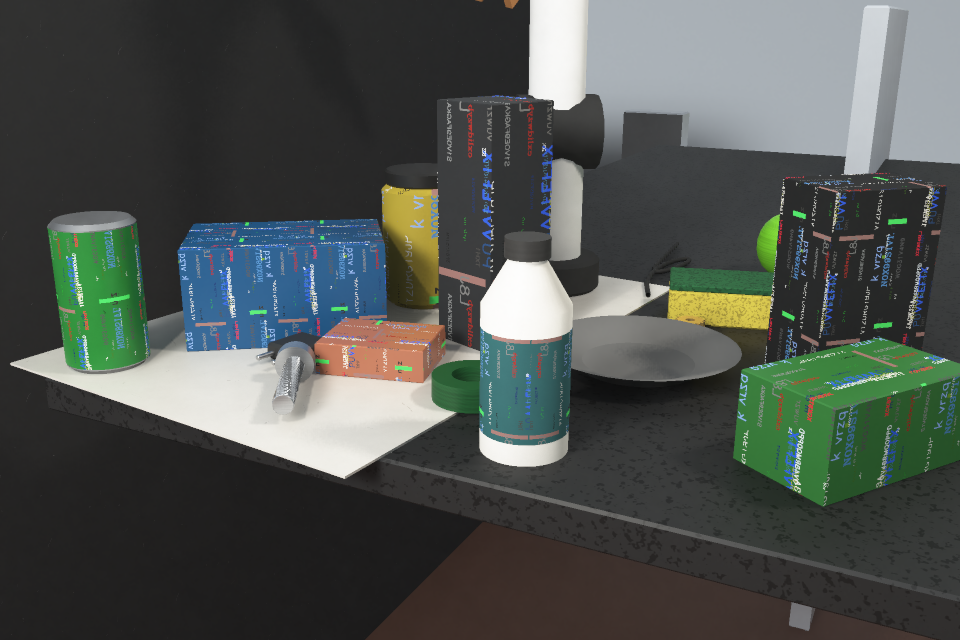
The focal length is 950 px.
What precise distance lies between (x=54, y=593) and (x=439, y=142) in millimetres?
804

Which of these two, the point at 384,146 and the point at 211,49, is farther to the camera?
the point at 384,146

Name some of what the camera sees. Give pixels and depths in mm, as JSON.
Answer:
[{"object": "box", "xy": [380, 350], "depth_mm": 746}]

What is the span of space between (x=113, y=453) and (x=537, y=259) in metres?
0.864

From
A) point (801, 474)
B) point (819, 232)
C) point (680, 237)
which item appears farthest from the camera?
point (680, 237)

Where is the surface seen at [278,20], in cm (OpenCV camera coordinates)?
(-30.1, -44.8, 141.5)

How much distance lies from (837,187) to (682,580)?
1.610 meters

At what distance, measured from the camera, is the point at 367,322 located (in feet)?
2.651

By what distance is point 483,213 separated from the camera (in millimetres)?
780

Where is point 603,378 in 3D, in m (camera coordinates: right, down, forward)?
(0.097, 0.046, 0.745)

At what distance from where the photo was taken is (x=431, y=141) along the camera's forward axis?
1.873 m

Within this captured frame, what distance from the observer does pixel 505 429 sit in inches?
23.94

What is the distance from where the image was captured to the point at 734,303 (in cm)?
88.2

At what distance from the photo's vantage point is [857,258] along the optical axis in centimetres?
68.8

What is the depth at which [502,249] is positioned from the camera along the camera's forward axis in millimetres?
792

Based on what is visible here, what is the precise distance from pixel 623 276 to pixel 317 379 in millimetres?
440

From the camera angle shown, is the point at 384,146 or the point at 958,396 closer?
the point at 958,396

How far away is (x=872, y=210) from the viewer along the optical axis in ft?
2.230
